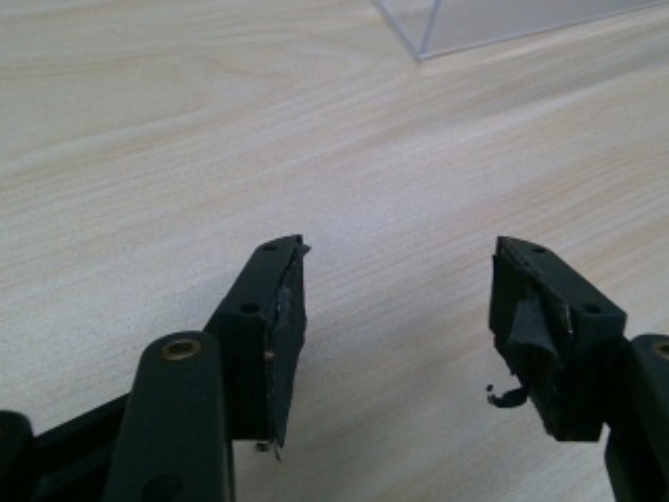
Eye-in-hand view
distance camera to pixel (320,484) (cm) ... 10.7
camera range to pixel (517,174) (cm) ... 15.5
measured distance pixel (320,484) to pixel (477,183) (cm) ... 10.4
